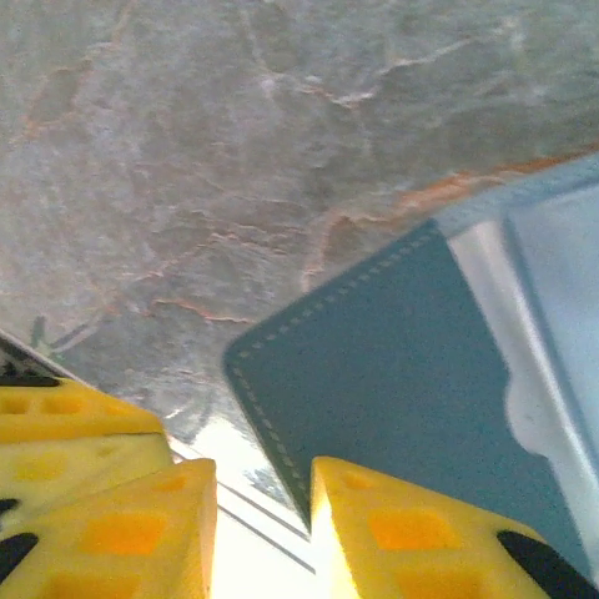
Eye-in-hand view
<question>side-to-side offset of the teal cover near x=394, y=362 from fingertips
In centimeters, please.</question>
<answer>It comes to 2.9 cm right.</answer>
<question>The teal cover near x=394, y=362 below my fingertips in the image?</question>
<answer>No.</answer>
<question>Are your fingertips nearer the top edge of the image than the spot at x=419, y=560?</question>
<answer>Yes.</answer>
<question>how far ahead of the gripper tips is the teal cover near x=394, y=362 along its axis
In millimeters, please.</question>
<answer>Still 21 mm.</answer>
